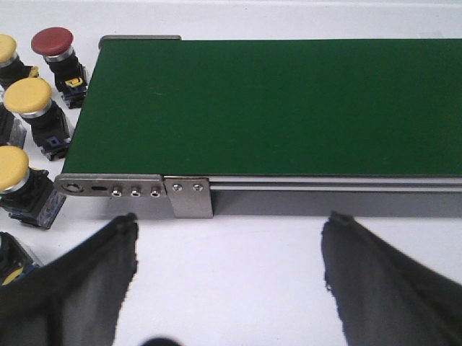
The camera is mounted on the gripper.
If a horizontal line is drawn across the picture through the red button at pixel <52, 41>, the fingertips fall below it.
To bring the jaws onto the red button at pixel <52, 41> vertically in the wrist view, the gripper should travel 2.2 inches up.
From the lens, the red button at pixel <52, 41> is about 13.2 inches away.
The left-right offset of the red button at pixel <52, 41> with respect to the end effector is 6.4 inches to the left.
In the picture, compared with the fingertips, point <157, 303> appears lower.
